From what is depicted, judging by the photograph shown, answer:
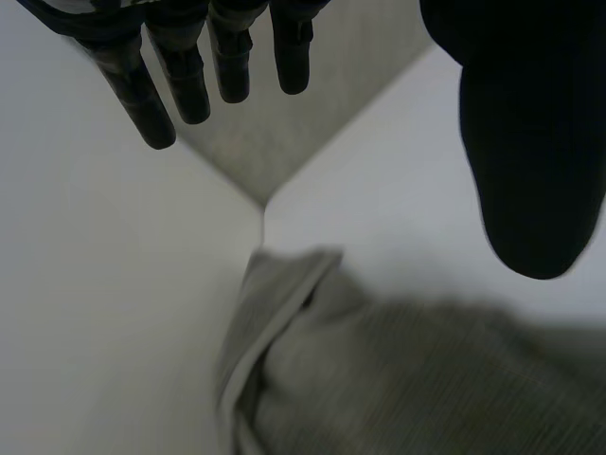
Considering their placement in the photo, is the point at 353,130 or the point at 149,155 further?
the point at 353,130

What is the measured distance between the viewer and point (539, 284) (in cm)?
23.1

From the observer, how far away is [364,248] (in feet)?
1.290

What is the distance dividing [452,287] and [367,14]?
0.519 m

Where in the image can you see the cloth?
(407,380)

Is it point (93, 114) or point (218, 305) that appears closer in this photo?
point (218, 305)

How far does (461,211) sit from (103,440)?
0.328 metres

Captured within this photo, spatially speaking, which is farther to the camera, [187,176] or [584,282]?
[187,176]

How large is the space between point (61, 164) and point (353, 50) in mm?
483

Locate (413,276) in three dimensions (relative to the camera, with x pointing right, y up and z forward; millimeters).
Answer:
(92, -39, 314)

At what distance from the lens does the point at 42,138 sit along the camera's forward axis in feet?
1.284

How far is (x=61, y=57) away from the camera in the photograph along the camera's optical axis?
53.5 centimetres

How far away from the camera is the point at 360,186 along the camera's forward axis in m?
0.491

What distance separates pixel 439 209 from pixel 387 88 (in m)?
0.401

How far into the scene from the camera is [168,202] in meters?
0.495

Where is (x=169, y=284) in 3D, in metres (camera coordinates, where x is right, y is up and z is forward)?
(-0.142, -0.057, 0.391)

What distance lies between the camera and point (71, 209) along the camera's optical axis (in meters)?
0.358

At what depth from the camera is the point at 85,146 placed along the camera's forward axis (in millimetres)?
439
